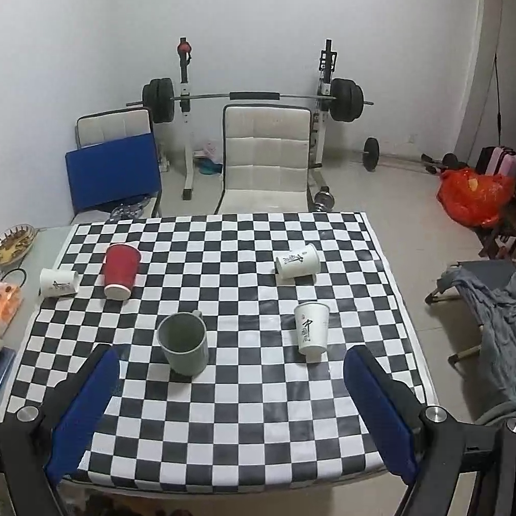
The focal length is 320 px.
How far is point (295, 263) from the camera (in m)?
0.705
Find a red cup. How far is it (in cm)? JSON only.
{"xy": [123, 257], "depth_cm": 70.3}
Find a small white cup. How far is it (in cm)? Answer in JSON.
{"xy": [54, 282], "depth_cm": 67.4}
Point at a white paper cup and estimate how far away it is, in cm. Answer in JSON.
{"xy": [311, 315], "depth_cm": 59.5}
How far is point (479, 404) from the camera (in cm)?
107.7
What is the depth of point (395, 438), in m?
0.075
